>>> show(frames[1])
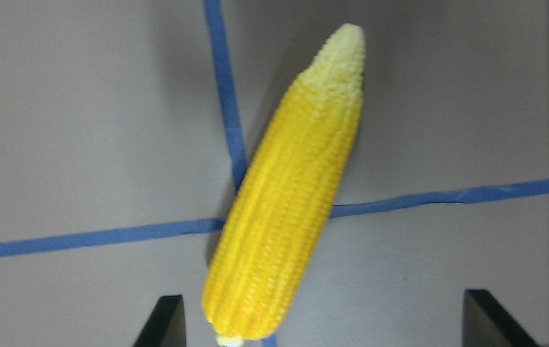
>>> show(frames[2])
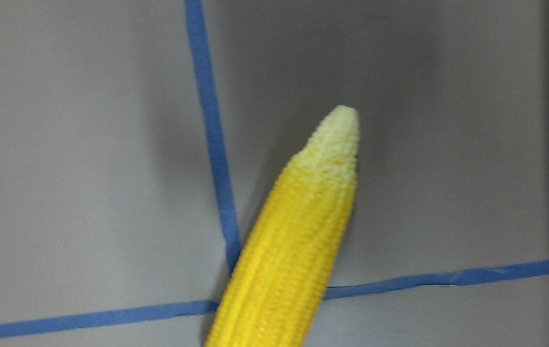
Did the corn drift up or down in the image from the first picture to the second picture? Down
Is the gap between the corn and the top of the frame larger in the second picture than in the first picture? Yes
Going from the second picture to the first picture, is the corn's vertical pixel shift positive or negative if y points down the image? Negative
